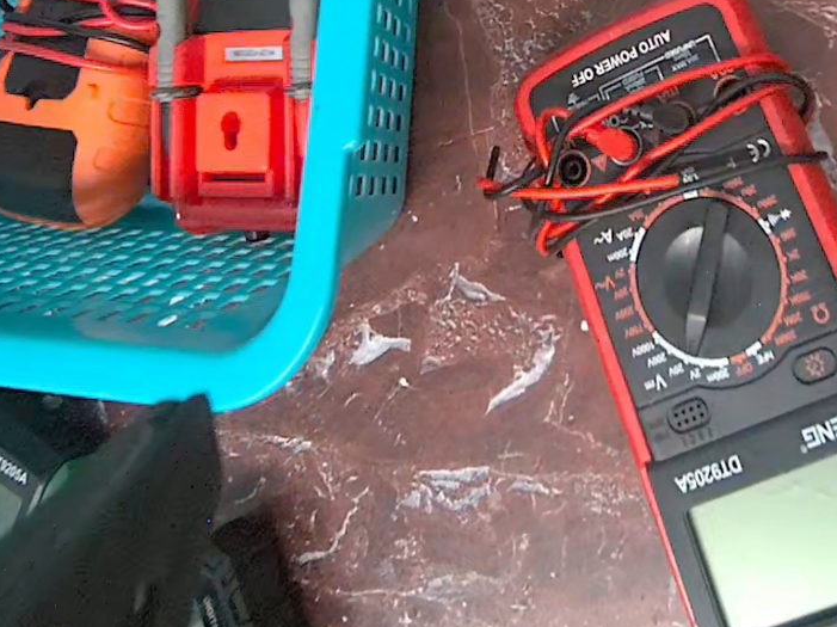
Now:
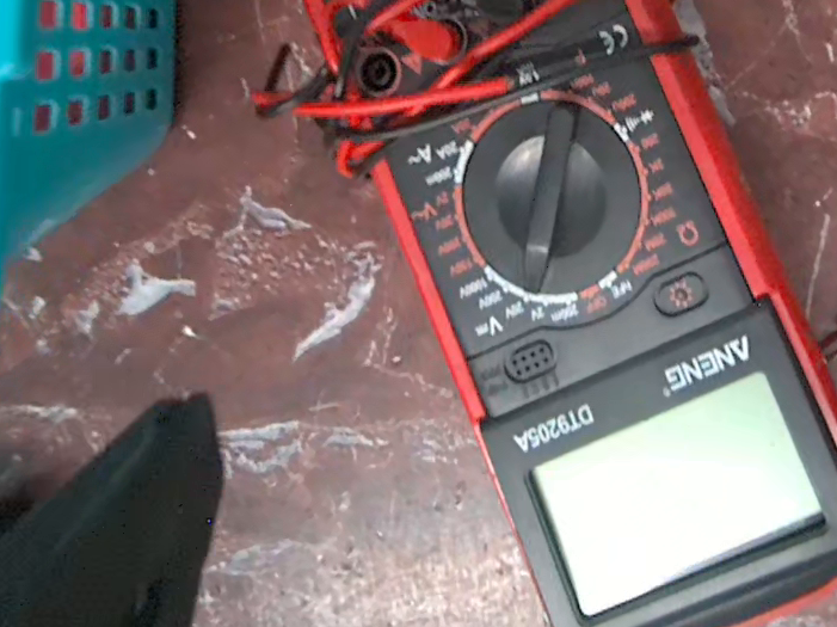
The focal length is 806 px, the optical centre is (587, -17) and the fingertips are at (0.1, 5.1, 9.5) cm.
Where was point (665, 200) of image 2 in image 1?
[801, 284]
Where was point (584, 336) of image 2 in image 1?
[734, 395]
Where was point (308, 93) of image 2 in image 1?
[521, 182]
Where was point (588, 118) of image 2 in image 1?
[737, 213]
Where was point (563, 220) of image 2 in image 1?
[717, 296]
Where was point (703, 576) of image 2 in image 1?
out of view
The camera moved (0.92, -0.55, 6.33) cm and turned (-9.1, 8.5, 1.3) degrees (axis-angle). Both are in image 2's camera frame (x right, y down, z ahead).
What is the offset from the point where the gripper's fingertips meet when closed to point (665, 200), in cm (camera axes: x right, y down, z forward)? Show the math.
In image 1: (801, 284)
Lens distortion: small, but non-square pixels can throw off triangulation
Estimated depth ~ 19.5 cm
Right of the camera ~ 1.9 cm
Down from the camera ~ 4.9 cm
Offset = (right, down, depth) - fingertips = (1.9, 4.9, 19.5) - (0.1, 5.1, 9.5) = (1.8, -0.2, 10.0) cm
Would closing now pinch that exact spot? no
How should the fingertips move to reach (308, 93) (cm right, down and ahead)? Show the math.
In image 1: (521, 182)
Lens distortion: small
With the camera's turn undone = (521, 182) rotated by (9.1, -8.5, -1.3) degrees = (405, 56)
Shift in x = 405 - 308 = 97 px
Pixels from centre = 405 - 587 = -182 px
Depth = (focal length * move right - pixels from centre * move ahead) / shift = (806 * 0.92 - (-182) * 6.33) / 97 = (741.52 - (-1152.06)) / 97 = 1893.58 / 97 = 19.5 cm
Right of the camera ~ -6.8 cm
Down from the camera ~ 2.5 cm
Offset = (right, down, depth) - fingertips = (-6.8, 2.5, 19.5) - (0.1, 5.1, 9.5) = (-6.9, -2.6, 10.0) cm
Would closing now pinch that exact spot? no
